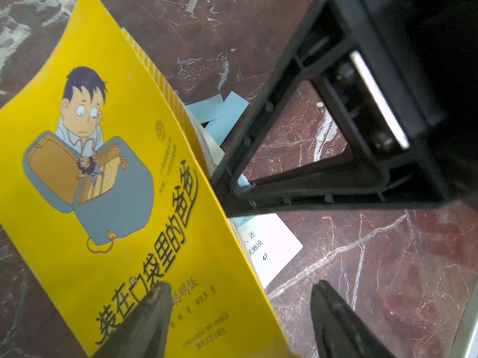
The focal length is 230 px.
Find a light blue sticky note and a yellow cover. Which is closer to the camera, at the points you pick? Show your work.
Light blue sticky note: at (233, 107), depth ≈ 20.7 cm
Yellow cover: at (94, 189), depth ≈ 14.6 cm
Compare the depths: 14.6 < 20.7
Closer to the camera: yellow cover
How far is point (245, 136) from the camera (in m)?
0.08
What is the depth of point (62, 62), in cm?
15.0
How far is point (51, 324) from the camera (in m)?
0.15
